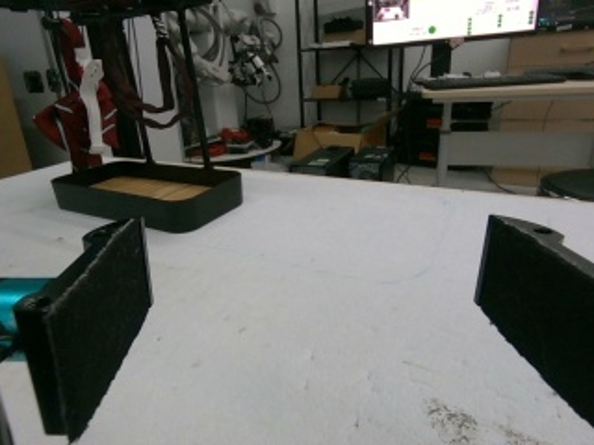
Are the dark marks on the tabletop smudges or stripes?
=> Smudges
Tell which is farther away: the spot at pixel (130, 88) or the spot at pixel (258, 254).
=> spot at pixel (130, 88)
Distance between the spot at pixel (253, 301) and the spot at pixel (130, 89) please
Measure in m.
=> 0.315
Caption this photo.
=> Two black gripper fingers face a white tabletop with a dark tray stand on it, in a cluttered workshop.
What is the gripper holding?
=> Nothing
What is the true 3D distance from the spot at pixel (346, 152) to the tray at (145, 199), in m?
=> 1.571
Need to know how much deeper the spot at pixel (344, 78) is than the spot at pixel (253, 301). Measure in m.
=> 2.939
